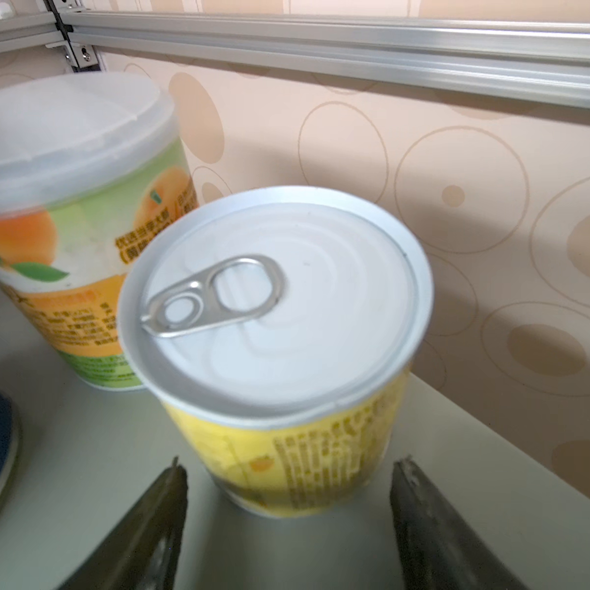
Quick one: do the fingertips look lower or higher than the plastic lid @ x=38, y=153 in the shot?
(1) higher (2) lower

2

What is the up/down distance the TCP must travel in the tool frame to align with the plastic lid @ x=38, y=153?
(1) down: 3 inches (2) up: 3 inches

2

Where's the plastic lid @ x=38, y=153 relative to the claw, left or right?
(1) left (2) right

1

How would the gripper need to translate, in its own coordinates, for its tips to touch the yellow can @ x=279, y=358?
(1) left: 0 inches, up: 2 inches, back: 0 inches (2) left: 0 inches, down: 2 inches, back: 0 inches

1

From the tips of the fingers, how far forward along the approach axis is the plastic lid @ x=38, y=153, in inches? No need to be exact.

1 inch.

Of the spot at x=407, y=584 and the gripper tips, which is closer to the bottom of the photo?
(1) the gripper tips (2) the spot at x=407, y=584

2

